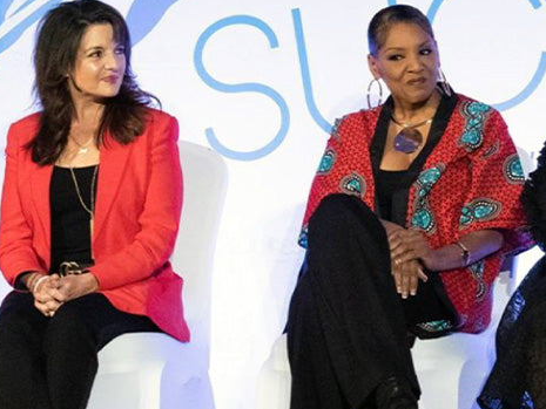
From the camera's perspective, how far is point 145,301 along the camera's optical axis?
8.39 meters

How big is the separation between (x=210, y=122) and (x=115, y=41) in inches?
64.2

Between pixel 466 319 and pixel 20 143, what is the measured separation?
1.41 m

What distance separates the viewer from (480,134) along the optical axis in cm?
850

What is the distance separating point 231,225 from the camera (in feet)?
33.6

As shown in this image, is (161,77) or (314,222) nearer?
(314,222)

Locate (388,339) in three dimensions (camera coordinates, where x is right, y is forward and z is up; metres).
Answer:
(0.27, 7.55, -0.32)

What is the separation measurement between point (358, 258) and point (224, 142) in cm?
264

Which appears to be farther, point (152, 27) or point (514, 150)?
point (152, 27)

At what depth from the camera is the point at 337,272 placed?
769 cm

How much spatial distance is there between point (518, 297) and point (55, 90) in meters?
1.59

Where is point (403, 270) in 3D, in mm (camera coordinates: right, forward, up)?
(324, 8028, -164)

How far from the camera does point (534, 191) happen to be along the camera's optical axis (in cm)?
823

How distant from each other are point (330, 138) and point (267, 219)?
1.33 meters

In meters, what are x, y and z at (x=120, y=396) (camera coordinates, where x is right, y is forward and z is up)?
(-0.38, 8.08, -0.48)

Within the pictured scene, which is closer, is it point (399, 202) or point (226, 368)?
point (399, 202)

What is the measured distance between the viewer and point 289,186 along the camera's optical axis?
10.2m

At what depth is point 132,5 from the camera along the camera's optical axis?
10.5 m

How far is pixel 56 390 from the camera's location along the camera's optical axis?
7794 mm

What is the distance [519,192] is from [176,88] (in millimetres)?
2190

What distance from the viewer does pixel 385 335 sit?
756 centimetres
